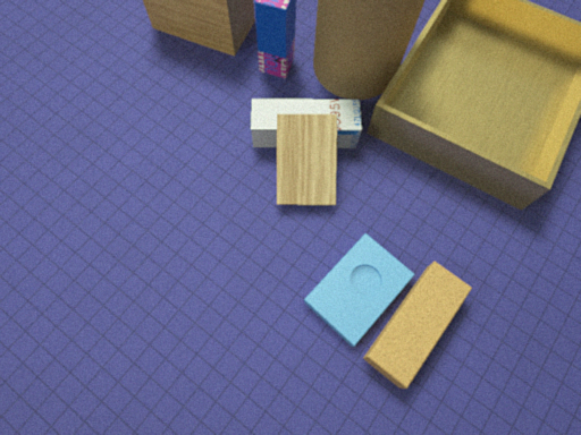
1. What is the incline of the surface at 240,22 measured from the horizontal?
90 deg.
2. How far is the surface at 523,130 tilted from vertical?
90 deg.
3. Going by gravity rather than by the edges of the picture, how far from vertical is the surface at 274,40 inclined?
0 deg.
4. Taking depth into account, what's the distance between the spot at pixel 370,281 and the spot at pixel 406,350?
5.8 cm.
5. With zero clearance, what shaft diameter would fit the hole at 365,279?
2.5 cm.
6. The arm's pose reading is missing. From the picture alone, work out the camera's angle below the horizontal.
68 deg.
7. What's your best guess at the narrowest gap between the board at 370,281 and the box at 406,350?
0.5 cm.
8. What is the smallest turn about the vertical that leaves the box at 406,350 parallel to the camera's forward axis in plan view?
36 deg.
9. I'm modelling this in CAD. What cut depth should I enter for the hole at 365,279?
0.3 cm.
